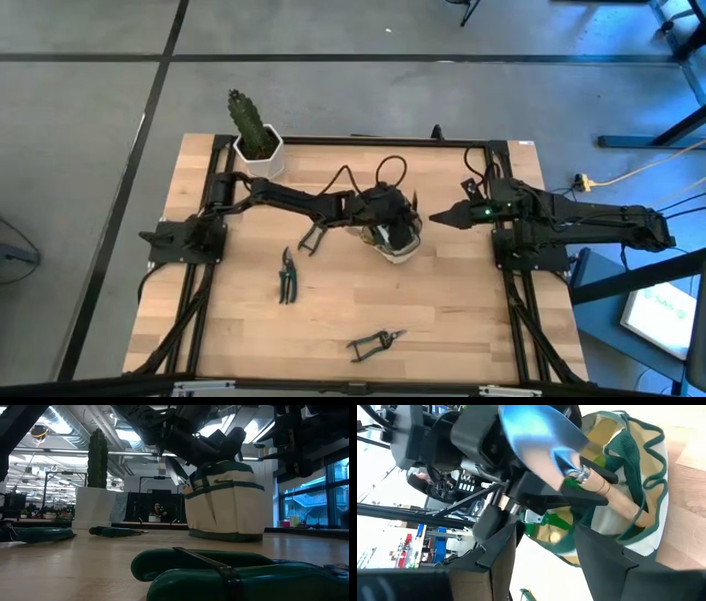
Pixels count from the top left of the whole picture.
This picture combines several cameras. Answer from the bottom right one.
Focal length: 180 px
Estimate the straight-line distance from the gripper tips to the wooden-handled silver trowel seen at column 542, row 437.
Distance is 66 mm.
